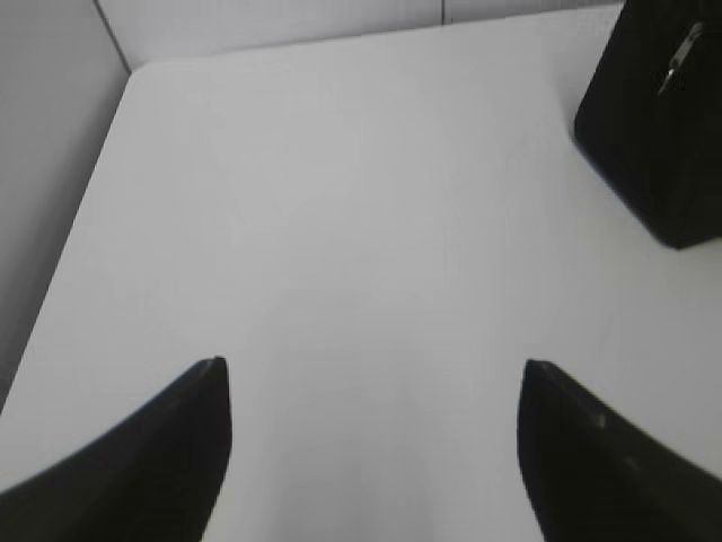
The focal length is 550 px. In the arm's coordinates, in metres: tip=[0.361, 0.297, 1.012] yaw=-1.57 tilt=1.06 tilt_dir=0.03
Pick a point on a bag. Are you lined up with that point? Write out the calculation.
Bag: pixel (660, 124)
Going straight down, the gripper lands: below the image
Offset right in the image: about 0.176 m
Offset up in the image: about 0.240 m
Image right, in the arm's axes = (cos(yaw), sin(yaw)) = (cos(-1.57), sin(-1.57)) = (0.001, -1.000)
Image up, in the arm's axes = (-sin(yaw), cos(yaw)) = (1.000, 0.001)
Move = offset right * image right + offset up * image up = 0.176 * (0.001, -1.000) + 0.240 * (1.000, 0.001) = (0.240, -0.176) m
Target = tip + move = (0.361, 0.297) + (0.240, -0.176) = (0.601, 0.121) m
Distance to move = sqrt(0.240^2 + (-0.176)^2) = 0.298 m
Lined up (within 0.02 m)? 0.298 >= 0.02, so no
